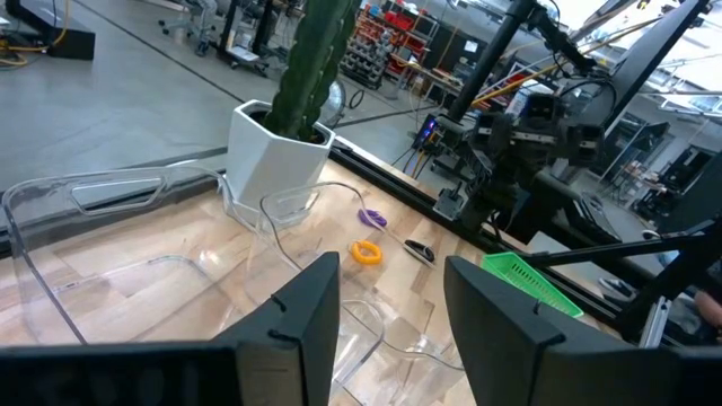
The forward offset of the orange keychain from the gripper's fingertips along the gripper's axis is 12.3 inches.
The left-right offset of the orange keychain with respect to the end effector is 0.2 inches to the left.
